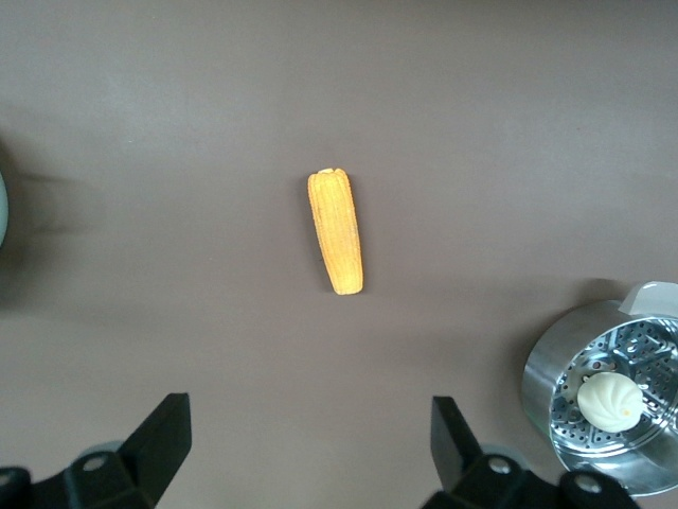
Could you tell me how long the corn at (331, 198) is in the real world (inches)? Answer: 5.9
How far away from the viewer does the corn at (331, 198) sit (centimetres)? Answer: 47.5
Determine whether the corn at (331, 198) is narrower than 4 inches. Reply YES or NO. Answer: YES
